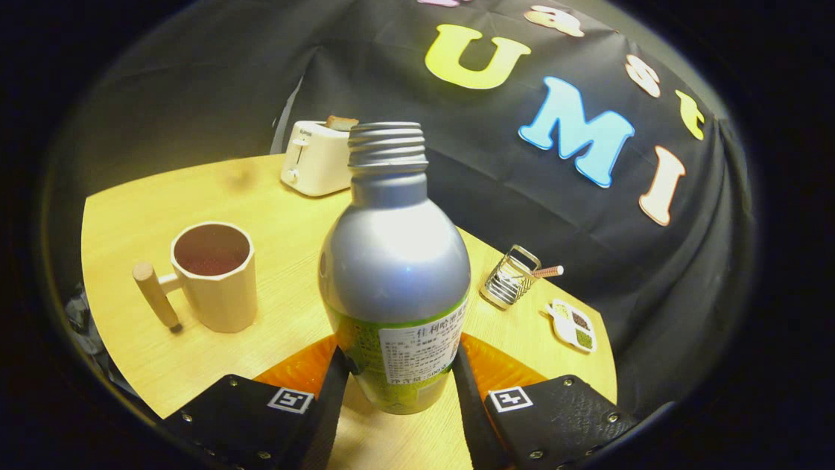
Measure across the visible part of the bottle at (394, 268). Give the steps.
True size: about 5.4 cm
Endpoints: (319, 268), (470, 268)
Size in the image = 470 - 319 = 151 px
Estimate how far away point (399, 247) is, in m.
0.074
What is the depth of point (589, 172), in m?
0.515
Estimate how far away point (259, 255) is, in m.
0.315
